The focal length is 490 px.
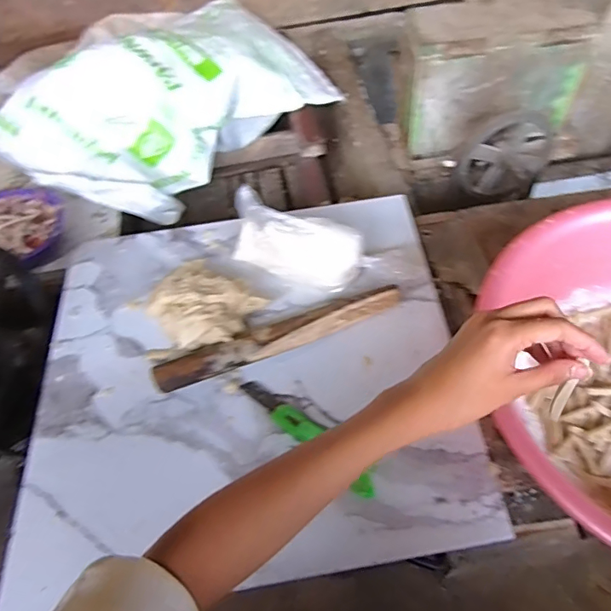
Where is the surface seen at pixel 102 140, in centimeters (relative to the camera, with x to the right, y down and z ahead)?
(-42.3, -34.7, 109.5)

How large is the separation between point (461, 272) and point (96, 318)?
0.49 meters

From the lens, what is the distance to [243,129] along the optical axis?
115.2 centimetres

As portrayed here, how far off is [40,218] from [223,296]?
59.8cm

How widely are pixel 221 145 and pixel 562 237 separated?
82.6 centimetres

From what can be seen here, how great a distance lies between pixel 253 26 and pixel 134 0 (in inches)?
16.85

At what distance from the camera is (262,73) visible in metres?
1.08

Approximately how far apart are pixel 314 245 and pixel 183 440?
0.897ft

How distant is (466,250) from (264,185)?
81.9 centimetres

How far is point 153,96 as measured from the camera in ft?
3.49

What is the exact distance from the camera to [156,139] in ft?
3.66

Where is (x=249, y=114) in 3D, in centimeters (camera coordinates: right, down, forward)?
(-12.2, -42.4, 112.8)

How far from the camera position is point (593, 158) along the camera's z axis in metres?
1.70

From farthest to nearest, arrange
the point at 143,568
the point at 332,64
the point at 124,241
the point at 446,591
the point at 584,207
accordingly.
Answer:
the point at 332,64, the point at 446,591, the point at 124,241, the point at 584,207, the point at 143,568

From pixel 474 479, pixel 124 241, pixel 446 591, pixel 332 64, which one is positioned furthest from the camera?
pixel 332 64

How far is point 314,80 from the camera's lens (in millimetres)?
1205

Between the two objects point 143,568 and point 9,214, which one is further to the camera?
point 9,214

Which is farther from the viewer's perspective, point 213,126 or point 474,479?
point 213,126

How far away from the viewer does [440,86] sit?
929 millimetres

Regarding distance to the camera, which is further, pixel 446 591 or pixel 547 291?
pixel 446 591

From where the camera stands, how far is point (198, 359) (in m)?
0.58

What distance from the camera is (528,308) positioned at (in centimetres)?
31.1

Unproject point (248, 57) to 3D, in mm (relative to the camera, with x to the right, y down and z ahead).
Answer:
(-118, -527, 1083)
